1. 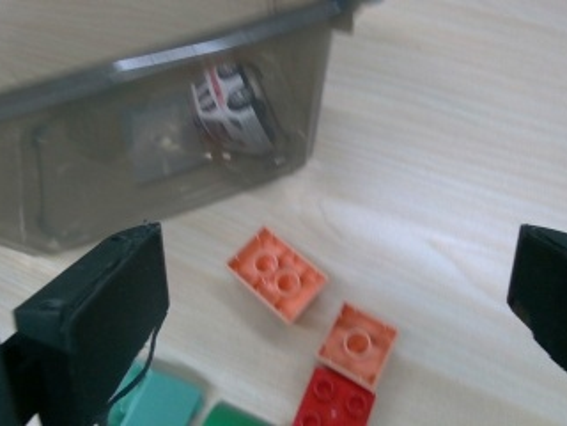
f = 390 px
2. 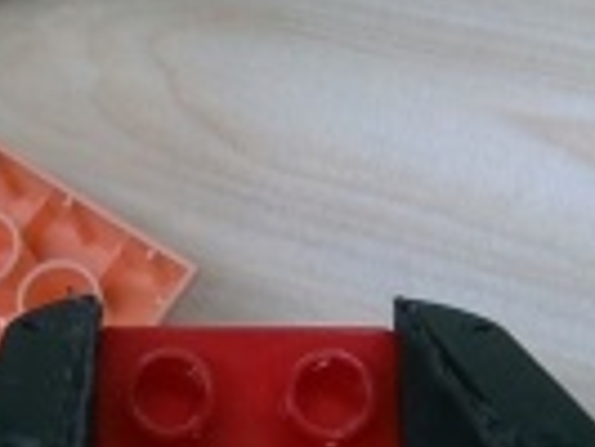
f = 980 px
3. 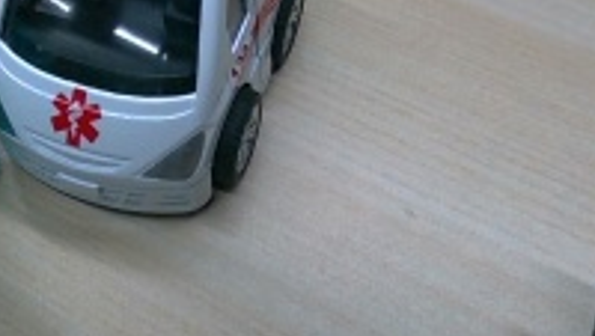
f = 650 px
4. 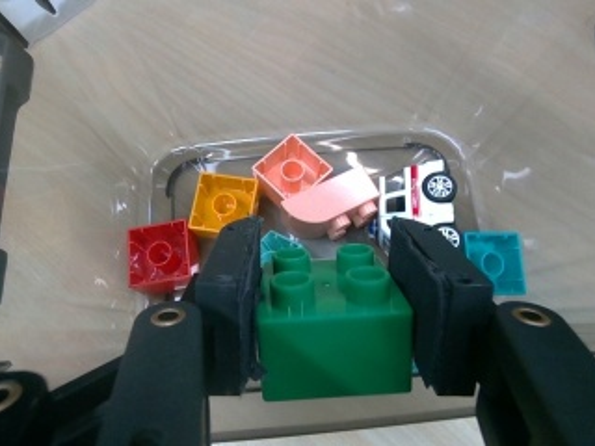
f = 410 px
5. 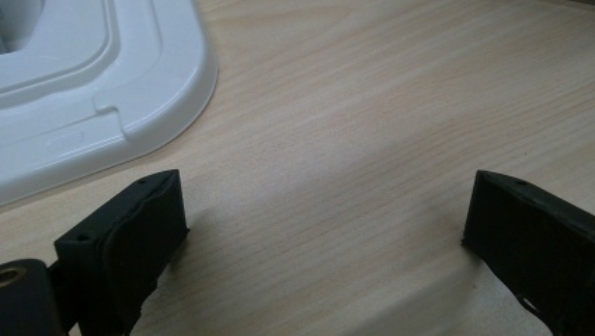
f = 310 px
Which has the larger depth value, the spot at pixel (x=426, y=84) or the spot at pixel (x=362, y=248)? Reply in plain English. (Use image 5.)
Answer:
The spot at pixel (x=426, y=84) sits farther back.
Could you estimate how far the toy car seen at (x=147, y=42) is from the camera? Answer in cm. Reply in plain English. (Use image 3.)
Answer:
Its depth is about 9.4 centimetres.
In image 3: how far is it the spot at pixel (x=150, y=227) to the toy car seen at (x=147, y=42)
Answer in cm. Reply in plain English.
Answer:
That's roughly 3.1 centimetres.
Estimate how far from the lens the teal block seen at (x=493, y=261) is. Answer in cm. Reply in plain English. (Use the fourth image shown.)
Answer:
It's about 20.9 centimetres away.
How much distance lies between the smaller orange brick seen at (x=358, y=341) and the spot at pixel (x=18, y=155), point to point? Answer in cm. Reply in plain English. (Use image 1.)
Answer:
16.7 centimetres
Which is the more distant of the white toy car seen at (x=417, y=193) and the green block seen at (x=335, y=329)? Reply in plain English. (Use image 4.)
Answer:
Farther: the white toy car
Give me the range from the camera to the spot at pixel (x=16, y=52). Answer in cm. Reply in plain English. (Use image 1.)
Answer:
It's 32.5 centimetres away.
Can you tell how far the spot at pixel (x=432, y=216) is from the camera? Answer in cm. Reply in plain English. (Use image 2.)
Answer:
Roughly 17.8 centimetres.
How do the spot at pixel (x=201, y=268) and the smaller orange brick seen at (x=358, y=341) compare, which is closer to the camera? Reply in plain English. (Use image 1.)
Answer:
It's the smaller orange brick seen at (x=358, y=341).
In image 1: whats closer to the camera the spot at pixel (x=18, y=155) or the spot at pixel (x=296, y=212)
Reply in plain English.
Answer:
Going with the spot at pixel (x=18, y=155).
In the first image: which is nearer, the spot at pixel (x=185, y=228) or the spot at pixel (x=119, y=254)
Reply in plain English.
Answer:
The spot at pixel (x=119, y=254).
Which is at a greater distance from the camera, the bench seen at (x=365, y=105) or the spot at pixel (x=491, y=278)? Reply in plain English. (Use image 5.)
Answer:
I think the bench seen at (x=365, y=105).
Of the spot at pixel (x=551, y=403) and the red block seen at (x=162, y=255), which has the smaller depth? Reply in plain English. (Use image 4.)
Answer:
The spot at pixel (x=551, y=403), by the look of it.
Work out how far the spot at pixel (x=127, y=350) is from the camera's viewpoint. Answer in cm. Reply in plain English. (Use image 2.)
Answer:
Roughly 10.2 centimetres.
